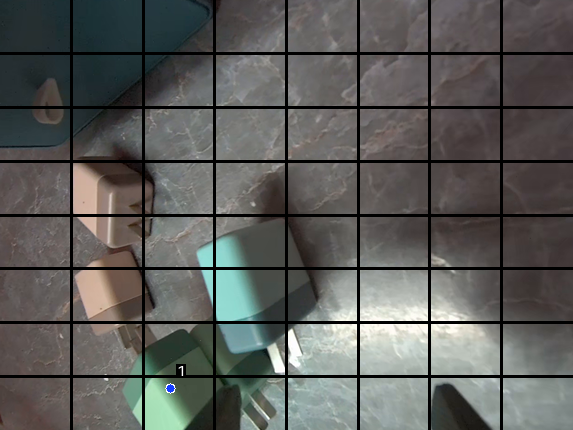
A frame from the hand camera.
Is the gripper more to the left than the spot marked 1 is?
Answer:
no
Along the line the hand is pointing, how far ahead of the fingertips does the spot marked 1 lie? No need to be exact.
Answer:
35 mm.
